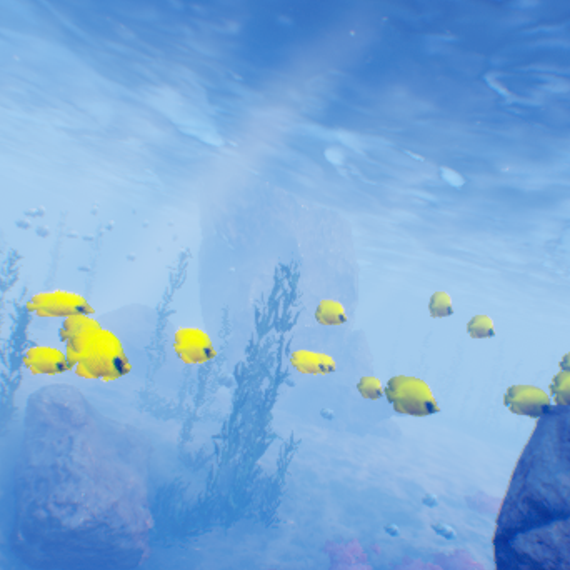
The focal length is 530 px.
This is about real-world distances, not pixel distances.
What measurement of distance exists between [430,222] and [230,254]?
504 inches

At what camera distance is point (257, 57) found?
1612 centimetres

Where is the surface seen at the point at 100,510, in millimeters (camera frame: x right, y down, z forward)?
(-4518, 5585, 12654)

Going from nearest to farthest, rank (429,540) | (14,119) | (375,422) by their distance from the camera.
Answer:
(429,540) < (375,422) < (14,119)

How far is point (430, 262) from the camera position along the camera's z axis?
43.8 m

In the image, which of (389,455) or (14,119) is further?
(14,119)

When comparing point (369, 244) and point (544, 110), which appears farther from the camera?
point (369, 244)

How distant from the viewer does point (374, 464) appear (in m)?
24.6

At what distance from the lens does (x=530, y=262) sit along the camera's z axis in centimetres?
3256

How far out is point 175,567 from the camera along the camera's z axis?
13.8 m

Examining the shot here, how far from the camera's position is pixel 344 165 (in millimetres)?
24084

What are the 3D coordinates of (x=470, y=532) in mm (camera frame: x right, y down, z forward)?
(6844, 9104, 18354)

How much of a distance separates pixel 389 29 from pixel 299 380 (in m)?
23.7

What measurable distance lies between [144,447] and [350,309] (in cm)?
1973

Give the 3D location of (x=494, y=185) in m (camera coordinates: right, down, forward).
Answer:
(8.04, -3.68, 20.82)

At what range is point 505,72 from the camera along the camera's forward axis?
42.3 feet

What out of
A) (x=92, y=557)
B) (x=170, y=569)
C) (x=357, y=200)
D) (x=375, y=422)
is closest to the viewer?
(x=92, y=557)

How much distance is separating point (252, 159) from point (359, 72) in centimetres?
1301

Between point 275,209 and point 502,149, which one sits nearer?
point 502,149

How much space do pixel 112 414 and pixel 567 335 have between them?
70.3 m

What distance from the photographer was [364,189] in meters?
27.0

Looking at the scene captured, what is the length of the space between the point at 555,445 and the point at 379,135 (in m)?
13.8

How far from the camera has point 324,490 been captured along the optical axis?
19927mm
